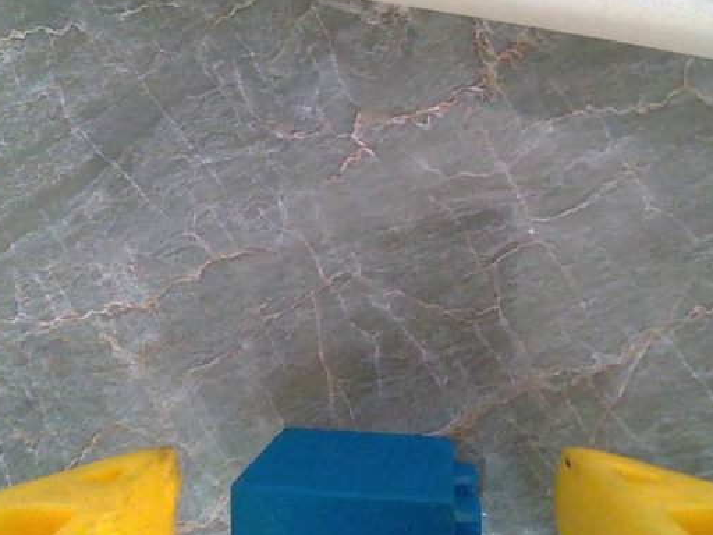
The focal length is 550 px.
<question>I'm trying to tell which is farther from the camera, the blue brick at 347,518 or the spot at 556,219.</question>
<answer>The spot at 556,219.</answer>
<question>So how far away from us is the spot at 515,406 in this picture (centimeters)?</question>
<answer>11.6 cm.</answer>
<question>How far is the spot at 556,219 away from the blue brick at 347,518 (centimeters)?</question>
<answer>7.2 cm.</answer>
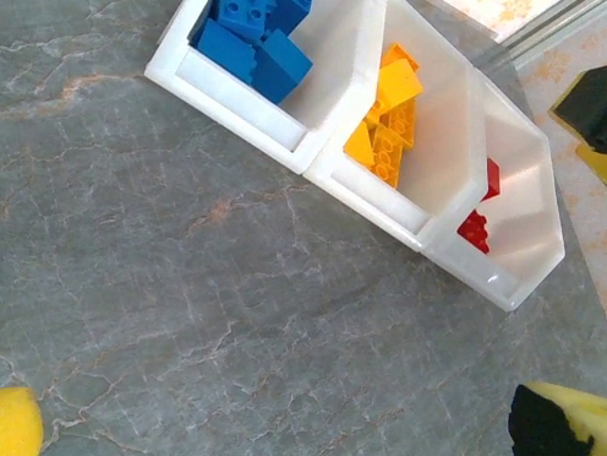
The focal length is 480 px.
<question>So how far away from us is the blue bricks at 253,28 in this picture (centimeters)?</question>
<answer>32.5 cm.</answer>
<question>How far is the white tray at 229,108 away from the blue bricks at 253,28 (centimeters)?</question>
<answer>6.8 cm.</answer>
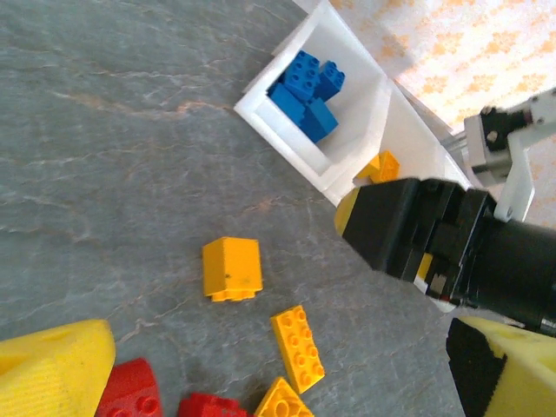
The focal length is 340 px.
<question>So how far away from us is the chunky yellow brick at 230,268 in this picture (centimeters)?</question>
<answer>24.2 cm.</answer>
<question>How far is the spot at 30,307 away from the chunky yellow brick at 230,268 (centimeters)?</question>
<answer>11.9 cm.</answer>
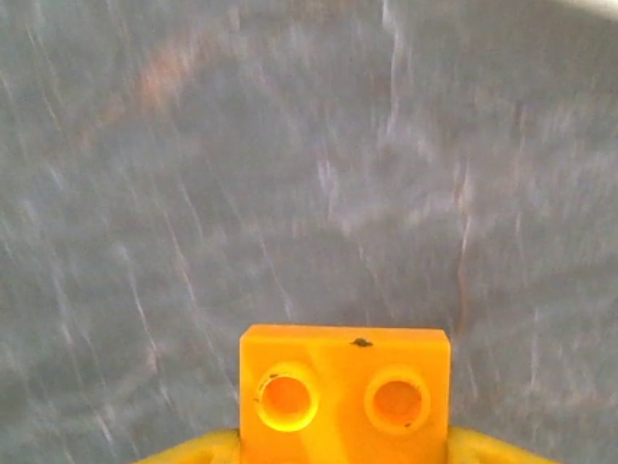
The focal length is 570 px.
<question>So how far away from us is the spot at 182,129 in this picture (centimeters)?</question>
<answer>15.2 cm.</answer>
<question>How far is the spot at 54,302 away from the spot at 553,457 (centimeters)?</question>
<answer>13.3 cm.</answer>
